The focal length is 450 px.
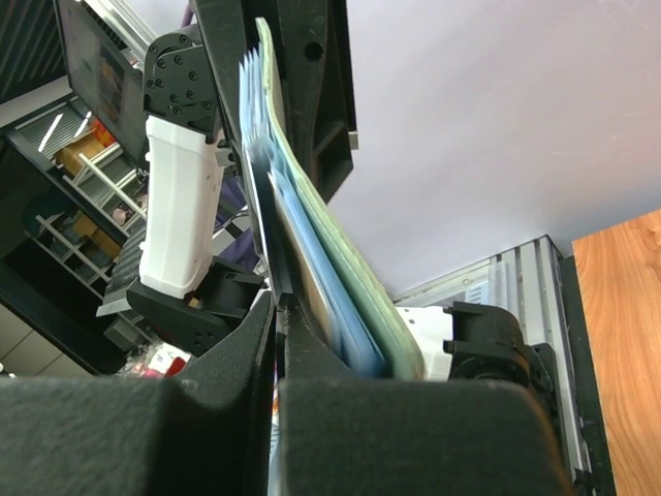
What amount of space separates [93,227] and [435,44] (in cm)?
444.3

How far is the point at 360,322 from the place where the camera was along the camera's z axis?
0.114m

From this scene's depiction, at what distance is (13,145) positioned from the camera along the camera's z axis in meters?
3.839

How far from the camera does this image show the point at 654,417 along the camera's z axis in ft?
1.330

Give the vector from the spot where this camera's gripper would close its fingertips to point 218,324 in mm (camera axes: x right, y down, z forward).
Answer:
(-90, 54, 266)

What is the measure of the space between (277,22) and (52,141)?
4.665 meters

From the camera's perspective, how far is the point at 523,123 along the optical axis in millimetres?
591

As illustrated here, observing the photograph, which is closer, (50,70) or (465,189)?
(465,189)

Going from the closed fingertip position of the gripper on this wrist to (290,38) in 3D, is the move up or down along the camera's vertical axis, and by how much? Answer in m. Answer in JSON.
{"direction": "up", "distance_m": 0.108}

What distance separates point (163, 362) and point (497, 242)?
3276 mm

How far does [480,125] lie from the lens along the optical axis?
608 mm

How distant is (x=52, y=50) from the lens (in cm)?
377.7

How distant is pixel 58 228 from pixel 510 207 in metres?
4.547

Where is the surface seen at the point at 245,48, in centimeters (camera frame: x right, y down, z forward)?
(-3.7, -8.7, 19.0)

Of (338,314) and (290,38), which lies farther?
(290,38)

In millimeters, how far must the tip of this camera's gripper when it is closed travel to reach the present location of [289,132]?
75

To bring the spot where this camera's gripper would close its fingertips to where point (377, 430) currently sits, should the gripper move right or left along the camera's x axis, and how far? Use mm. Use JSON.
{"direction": "right", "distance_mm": 20}

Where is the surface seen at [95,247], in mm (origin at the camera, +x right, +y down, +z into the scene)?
(-2376, -4, 4317)

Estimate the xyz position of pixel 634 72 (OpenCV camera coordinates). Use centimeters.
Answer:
(34.4, -19.9, 52.5)

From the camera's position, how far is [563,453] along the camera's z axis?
0.422 meters

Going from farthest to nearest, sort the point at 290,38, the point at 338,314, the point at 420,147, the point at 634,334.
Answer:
the point at 420,147 → the point at 634,334 → the point at 290,38 → the point at 338,314

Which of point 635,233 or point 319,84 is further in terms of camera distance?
point 635,233

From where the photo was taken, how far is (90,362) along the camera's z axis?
376.4 centimetres

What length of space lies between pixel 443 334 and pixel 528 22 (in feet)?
1.232

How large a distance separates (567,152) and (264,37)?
54.5cm

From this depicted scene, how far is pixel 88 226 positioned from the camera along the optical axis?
4.231 meters

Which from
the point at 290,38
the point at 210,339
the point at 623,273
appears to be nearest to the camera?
the point at 290,38
